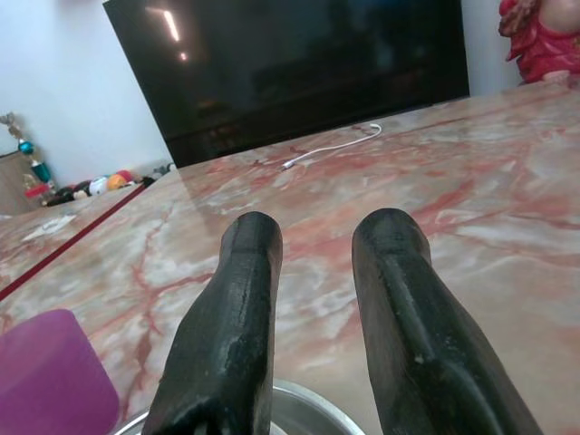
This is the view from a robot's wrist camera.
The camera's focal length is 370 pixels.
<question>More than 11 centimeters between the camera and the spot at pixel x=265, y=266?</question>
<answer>No</answer>
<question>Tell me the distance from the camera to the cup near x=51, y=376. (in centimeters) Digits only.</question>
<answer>22.4</answer>
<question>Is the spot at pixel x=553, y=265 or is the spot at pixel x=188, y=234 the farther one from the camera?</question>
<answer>spot at pixel x=188, y=234</answer>
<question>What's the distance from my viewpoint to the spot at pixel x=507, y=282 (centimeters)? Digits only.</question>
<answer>27.4</answer>
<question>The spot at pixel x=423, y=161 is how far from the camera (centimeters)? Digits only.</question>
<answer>52.2</answer>
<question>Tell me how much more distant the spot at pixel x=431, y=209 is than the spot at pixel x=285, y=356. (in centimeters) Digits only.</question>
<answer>12.4</answer>
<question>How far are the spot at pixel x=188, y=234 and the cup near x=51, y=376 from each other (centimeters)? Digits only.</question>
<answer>32.7</answer>
